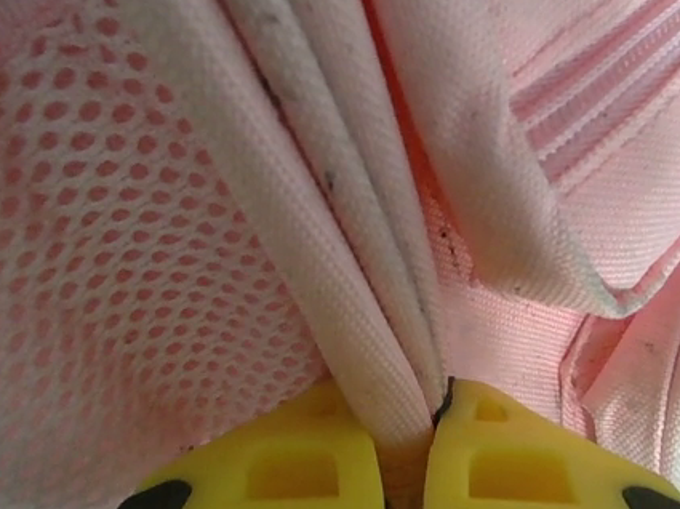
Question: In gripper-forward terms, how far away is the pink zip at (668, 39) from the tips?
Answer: around 68 mm

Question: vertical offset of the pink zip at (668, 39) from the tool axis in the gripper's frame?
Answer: up 41 mm

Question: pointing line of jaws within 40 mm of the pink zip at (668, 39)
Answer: no

